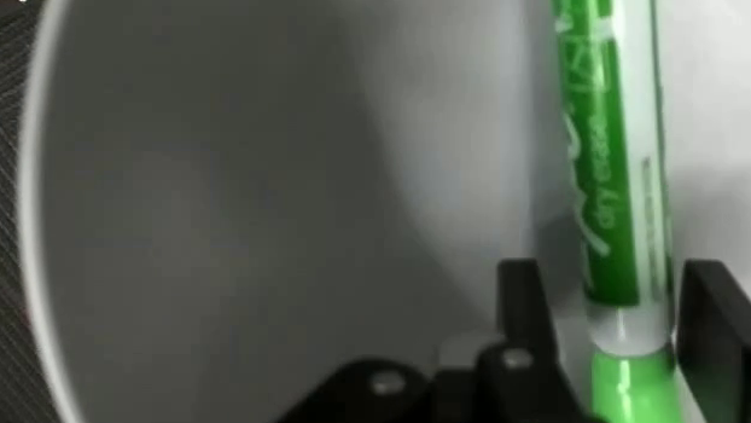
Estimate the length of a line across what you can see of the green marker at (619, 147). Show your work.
True size ≈ 1.7 cm
Edge pixels: (568, 150), (666, 145)
Size in the image = √((666 − 568)² + (150 − 145)²) = 98 px
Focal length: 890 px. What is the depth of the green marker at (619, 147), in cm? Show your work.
Depth = focal length × true size / size in the image = 890 × 1.7 / 98 = 15.4 cm
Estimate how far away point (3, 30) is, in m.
0.864
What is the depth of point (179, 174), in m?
0.125
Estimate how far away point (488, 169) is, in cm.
17.4
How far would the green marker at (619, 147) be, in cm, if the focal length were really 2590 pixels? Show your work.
Depth = focal length × true size / size in the image = 2590 × 1.7 / 98 = 44.9 cm
